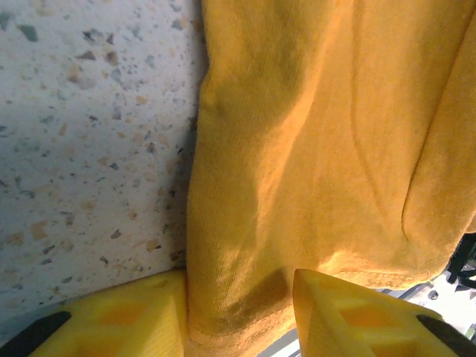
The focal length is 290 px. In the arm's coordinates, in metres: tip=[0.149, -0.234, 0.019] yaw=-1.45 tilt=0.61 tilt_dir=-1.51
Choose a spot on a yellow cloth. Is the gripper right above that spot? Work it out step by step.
Yellow cloth: at (335, 166)
Where the gripper would land: (241, 284)
Error right in the image ≈ 0.038 m
Error up in the image ≈ 0.031 m
Image right, in the arm's axes = (cos(yaw), sin(yaw)) = (cos(-1.45), sin(-1.45)) = (0.121, -0.993)
Image up, in the arm's axes = (-sin(yaw), cos(yaw)) = (0.993, 0.121)
Move = error right * image right + error up * image up = 0.038 * (0.121, -0.993) + 0.031 * (0.993, 0.121) = (0.035, -0.034) m
Target = tip + move = (0.149, -0.234) + (0.035, -0.034) = (0.184, -0.268) m
Length of the move = sqrt(0.035^2 + (-0.034)^2) = 0.049 m
Lined up (within 0.02 m)? 0.049 >= 0.02, so no
